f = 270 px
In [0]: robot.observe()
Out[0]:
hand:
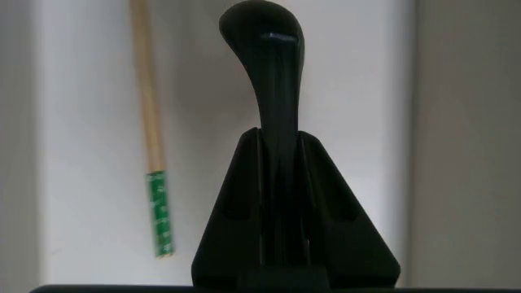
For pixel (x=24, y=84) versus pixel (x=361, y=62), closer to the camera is pixel (x=24, y=84).
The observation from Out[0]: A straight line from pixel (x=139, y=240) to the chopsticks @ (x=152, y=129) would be 0.10 metres long.
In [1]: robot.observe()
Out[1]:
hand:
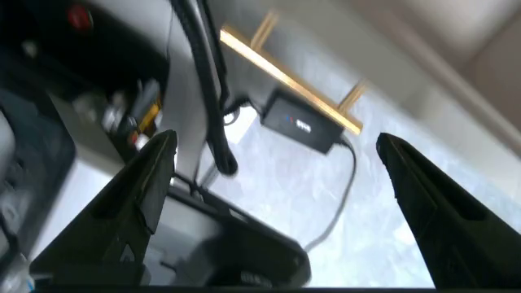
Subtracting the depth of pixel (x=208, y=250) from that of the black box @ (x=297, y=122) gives 0.39 metres.
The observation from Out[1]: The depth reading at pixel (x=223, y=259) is 0.27 metres.
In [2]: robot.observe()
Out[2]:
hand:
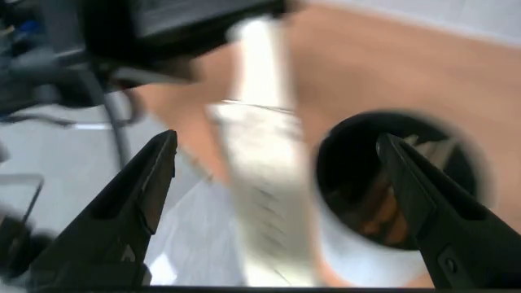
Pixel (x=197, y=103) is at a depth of 0.70 metres.
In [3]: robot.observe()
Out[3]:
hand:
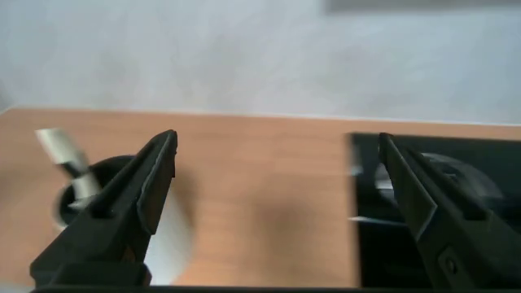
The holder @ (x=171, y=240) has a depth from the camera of 0.44 metres.
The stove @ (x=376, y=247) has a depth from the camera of 0.50 metres.
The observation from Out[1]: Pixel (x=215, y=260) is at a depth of 0.27 metres.
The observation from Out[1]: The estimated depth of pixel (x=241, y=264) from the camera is 0.28 metres.
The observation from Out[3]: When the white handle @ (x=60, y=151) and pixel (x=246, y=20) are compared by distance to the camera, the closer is the white handle @ (x=60, y=151).
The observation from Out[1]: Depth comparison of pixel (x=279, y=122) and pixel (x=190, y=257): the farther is pixel (x=279, y=122).
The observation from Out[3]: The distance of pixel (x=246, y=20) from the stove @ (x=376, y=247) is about 0.61 metres.
